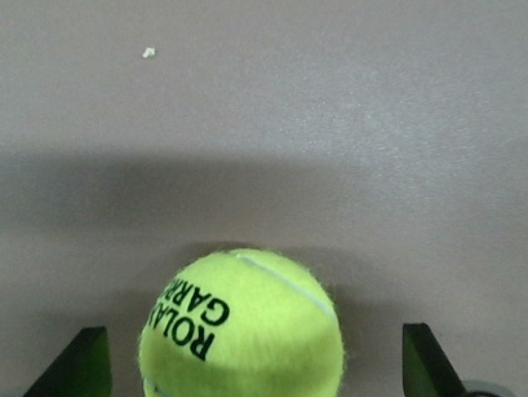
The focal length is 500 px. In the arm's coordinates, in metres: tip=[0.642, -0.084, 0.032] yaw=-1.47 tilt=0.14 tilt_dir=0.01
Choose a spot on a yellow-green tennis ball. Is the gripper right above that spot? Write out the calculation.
Yellow-green tennis ball: pixel (242, 356)
Spot straight below the gripper: (256, 338)
Gap right in the picture ≈ -0.003 m
Gap up in the picture ≈ 0.003 m
Picture right, in the arm's axes = (cos(yaw), sin(yaw)) = (cos(-1.47), sin(-1.47)) = (0.101, -0.995)
Picture up, in the arm's axes = (-sin(yaw), cos(yaw)) = (0.995, 0.101)
Move = gap right × picture right + gap up × picture up = -0.003 × (0.101, -0.995) + 0.003 × (0.995, 0.101) = (0.003, 0.003) m
Target = tip + move = (0.642, -0.084) + (0.003, 0.003) = (0.645, -0.081) m
Length of the move = √(0.003² + 0.003²) = 0.004 m
Lined up (within 0.02 m)? 0.004 < 0.02, so yes
